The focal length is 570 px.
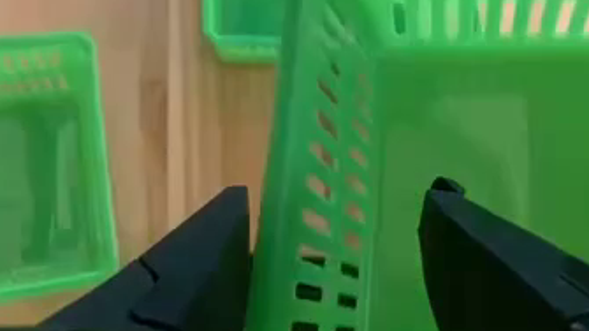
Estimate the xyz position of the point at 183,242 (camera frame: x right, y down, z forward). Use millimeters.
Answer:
(-15, 10, 80)

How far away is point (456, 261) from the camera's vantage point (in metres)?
0.090

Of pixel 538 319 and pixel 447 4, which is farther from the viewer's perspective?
pixel 447 4

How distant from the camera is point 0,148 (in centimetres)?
29.2

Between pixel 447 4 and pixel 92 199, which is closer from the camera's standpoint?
pixel 447 4

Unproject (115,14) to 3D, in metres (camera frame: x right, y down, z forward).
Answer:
(-0.104, -0.087, 0.322)

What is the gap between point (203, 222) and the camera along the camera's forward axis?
3.44 inches

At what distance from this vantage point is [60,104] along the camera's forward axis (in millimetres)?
301

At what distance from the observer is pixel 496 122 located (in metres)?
0.166

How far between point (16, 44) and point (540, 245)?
244 mm

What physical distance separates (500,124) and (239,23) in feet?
0.683

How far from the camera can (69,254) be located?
0.292 metres

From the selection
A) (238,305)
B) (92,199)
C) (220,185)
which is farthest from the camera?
(220,185)

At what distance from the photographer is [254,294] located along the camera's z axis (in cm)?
10.4

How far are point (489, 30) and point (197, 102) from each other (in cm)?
19.7

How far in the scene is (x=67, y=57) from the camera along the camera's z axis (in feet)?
0.870

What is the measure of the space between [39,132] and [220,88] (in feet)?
0.330

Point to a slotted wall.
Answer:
[292,162]
